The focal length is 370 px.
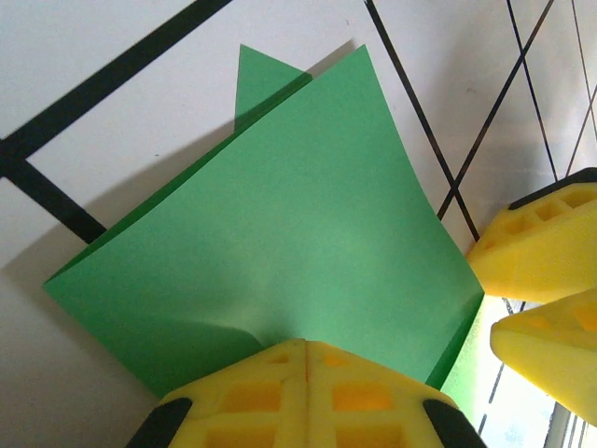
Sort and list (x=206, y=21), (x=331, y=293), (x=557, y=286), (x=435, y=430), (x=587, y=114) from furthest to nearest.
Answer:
(x=587, y=114), (x=557, y=286), (x=331, y=293), (x=206, y=21), (x=435, y=430)

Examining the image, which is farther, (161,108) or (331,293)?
(331,293)

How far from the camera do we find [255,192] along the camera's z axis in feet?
0.275

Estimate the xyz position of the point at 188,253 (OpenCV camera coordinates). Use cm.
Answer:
(-2.2, 0.5, 7.4)

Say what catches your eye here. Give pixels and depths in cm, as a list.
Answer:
- folded bright-green paper sheet (280, 233): 8.9 cm

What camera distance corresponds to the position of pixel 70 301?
6.1 centimetres

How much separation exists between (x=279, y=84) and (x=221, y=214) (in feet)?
0.117

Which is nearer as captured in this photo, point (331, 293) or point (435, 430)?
point (435, 430)

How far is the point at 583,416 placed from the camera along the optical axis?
110 mm

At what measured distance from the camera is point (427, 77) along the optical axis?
13.2 centimetres

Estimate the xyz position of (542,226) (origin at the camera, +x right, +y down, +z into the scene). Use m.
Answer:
(0.096, 0.000, 0.142)

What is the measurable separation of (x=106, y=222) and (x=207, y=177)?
2.1 cm

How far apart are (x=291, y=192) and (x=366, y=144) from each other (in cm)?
3.1

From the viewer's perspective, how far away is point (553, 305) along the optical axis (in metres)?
0.115

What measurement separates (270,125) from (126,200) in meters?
0.036

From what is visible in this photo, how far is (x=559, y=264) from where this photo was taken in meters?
0.145

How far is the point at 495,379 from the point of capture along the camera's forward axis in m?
0.182

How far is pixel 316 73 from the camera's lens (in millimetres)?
97
